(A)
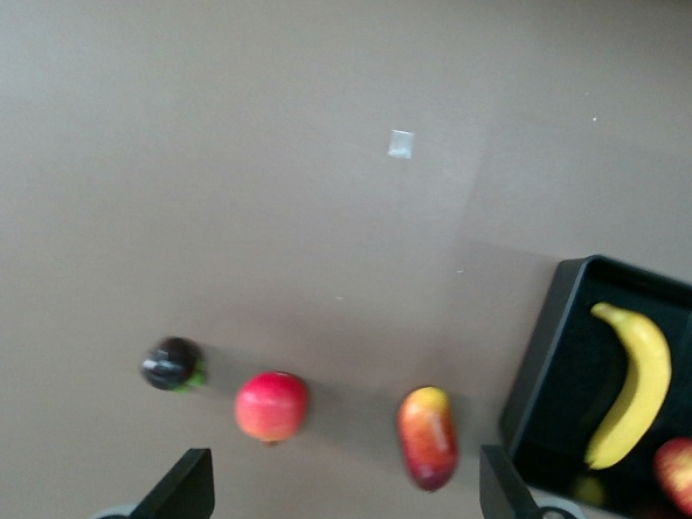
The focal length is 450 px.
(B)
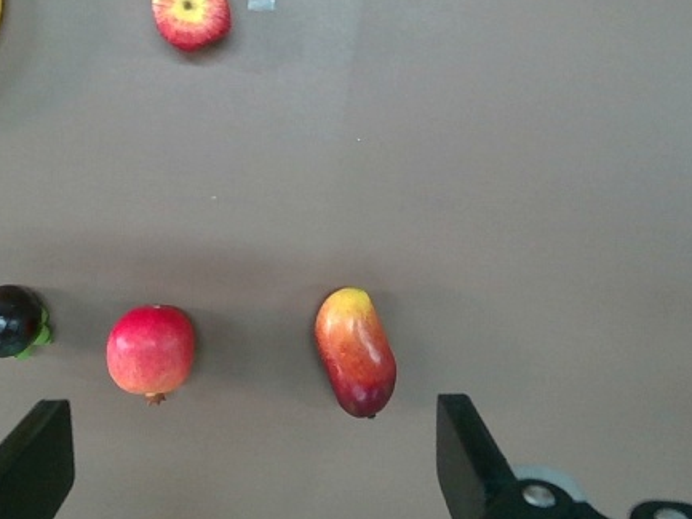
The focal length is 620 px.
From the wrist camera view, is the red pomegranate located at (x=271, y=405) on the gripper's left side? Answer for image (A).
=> Yes
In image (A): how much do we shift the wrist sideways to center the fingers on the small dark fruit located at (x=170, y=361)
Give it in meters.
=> 0.226 metres left
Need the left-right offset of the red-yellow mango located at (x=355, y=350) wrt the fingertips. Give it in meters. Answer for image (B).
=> 0.061 metres right
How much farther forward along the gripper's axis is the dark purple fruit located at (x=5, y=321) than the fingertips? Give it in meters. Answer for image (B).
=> Approximately 0.356 metres
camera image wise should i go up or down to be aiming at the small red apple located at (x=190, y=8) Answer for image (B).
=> Up
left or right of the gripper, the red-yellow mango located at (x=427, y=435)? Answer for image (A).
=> Right
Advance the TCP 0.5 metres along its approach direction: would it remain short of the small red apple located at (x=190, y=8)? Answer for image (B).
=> No
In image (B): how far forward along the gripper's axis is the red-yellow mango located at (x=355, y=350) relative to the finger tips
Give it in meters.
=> Approximately 0.380 metres
